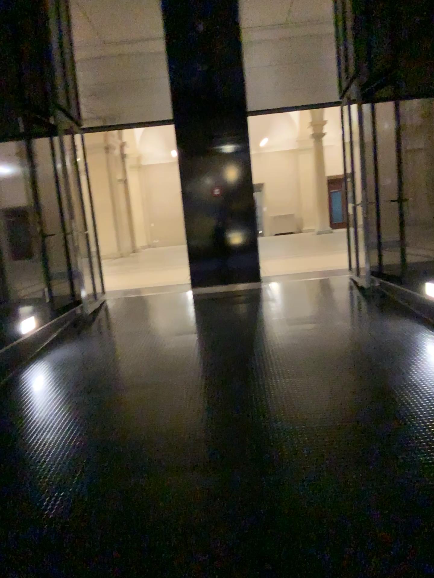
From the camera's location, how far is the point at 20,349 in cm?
445

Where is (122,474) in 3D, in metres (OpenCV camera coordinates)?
(-0.51, 1.04, 2.60)

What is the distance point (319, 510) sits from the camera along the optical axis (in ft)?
6.98

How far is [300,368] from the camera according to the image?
3.76 meters

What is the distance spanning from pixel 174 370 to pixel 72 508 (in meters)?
1.74

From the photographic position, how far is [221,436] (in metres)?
2.89

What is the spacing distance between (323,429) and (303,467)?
42cm

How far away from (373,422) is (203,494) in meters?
1.17

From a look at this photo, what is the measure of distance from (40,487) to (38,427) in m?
0.72

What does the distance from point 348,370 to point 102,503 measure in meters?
2.08

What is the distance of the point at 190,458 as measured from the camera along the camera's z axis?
2682 millimetres

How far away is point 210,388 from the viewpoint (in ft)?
11.8

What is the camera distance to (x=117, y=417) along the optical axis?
324 centimetres

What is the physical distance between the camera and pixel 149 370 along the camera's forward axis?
405cm

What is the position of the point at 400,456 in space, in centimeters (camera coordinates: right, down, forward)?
(96, 91, 252)

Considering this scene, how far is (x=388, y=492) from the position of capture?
7.28 ft

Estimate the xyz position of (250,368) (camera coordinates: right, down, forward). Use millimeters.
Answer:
(283, 693, 3900)
